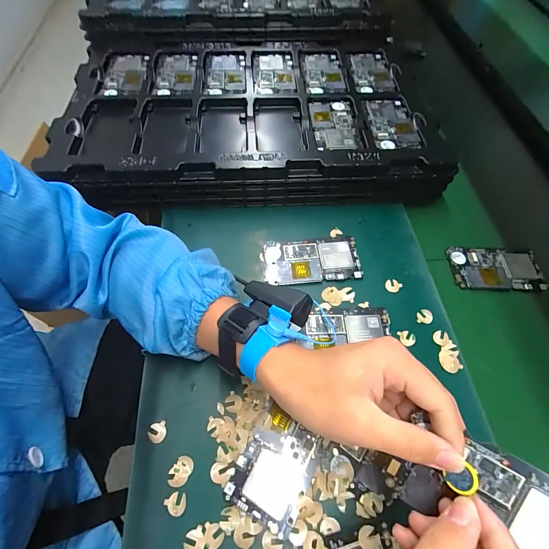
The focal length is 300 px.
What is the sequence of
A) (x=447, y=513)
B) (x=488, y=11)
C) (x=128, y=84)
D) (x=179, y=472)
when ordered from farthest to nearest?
(x=488, y=11), (x=128, y=84), (x=179, y=472), (x=447, y=513)

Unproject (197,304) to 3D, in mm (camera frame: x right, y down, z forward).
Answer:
(-72, 28, 282)

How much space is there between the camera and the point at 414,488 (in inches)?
8.52

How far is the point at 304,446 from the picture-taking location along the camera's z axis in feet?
0.956

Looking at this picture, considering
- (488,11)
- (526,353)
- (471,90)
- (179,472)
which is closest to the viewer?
(179,472)

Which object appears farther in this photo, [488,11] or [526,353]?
[488,11]

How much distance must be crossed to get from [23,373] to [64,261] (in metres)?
0.114

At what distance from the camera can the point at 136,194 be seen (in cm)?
41.5

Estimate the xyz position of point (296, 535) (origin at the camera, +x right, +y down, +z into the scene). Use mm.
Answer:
(19, 225, 260)

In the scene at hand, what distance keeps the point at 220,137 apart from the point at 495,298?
44.8 centimetres

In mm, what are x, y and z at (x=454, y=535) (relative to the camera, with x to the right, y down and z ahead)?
(103, 149, 172)

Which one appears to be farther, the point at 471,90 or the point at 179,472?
the point at 471,90

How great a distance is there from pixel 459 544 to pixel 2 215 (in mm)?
387

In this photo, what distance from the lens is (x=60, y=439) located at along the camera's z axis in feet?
1.044

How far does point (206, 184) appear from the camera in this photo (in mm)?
410

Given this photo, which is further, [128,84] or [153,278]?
[128,84]

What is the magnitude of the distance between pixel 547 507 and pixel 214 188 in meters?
0.432

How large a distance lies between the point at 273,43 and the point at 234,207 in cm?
34.8

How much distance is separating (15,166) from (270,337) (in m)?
0.266

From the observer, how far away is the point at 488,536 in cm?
17.2

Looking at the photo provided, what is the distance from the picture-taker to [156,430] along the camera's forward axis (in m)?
0.297

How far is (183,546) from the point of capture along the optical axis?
0.839ft

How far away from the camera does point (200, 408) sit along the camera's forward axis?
1.015 feet
